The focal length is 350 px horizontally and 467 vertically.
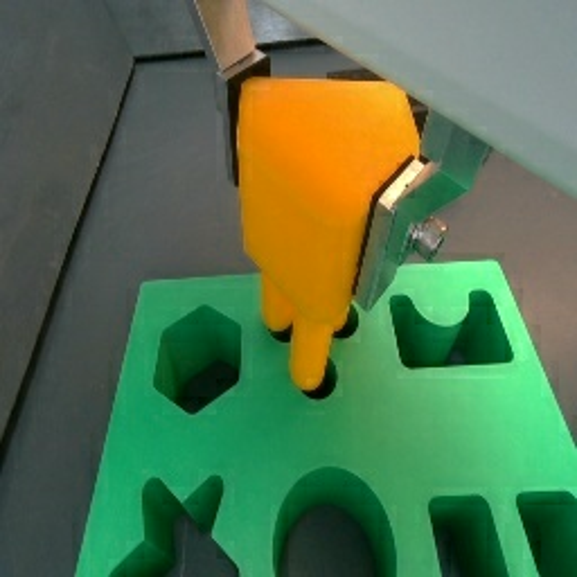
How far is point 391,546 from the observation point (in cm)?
15.5

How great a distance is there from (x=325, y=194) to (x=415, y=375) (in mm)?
110

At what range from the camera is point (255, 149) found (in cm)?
12.3

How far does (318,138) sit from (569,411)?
0.731ft

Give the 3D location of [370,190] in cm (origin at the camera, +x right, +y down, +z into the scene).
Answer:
(2.8, -2.3, 11.0)

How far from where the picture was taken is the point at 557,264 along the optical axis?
10.98 inches

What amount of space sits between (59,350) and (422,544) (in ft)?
0.849

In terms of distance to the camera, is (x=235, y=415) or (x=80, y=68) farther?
(x=80, y=68)

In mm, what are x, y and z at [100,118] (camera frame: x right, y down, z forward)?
(-201, -144, 388)

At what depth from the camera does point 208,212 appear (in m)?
0.328

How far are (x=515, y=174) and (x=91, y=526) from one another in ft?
1.282

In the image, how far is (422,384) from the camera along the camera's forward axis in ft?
0.601

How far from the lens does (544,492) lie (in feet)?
0.513

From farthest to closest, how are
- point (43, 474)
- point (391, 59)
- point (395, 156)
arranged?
point (43, 474) > point (395, 156) > point (391, 59)

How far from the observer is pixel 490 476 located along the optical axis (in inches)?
6.30

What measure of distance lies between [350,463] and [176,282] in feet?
0.432

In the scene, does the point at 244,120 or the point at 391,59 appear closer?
the point at 391,59

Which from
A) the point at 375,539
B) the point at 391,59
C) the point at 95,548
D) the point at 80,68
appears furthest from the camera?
the point at 80,68

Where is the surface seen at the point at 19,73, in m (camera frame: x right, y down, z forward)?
(-0.233, -0.145, 0.311)

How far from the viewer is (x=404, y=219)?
10.7cm

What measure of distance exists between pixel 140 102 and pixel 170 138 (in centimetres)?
8.0

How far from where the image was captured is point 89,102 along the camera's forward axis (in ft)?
1.241

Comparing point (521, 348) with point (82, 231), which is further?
point (82, 231)
